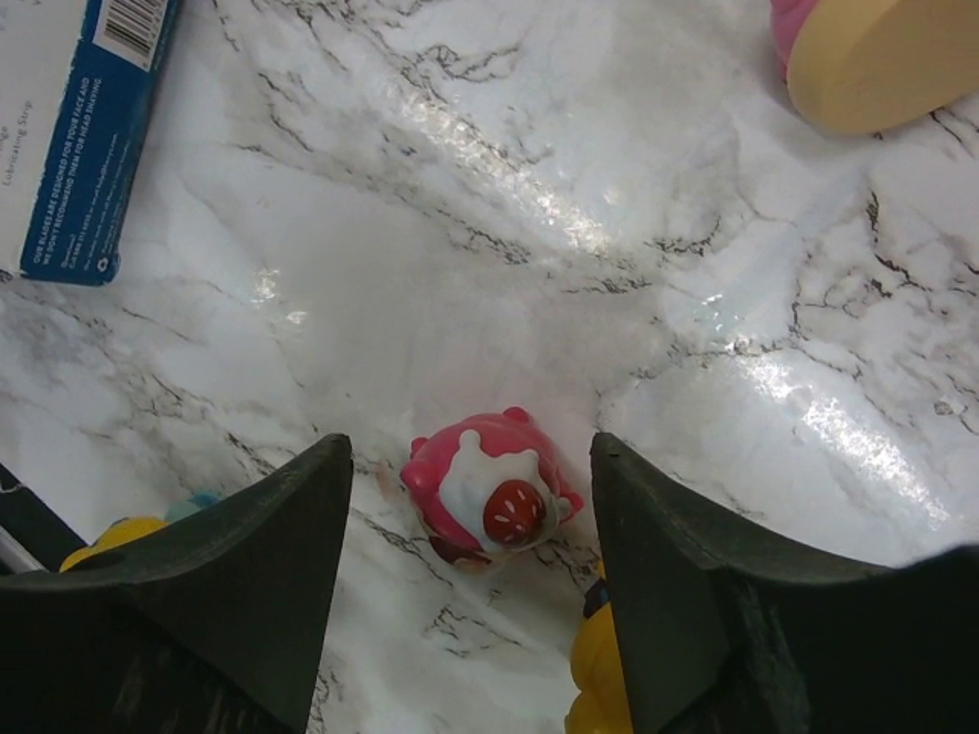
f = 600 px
<question>Is the yellow toy at [600, 711] to your left, gripper-wise?</question>
<answer>no</answer>
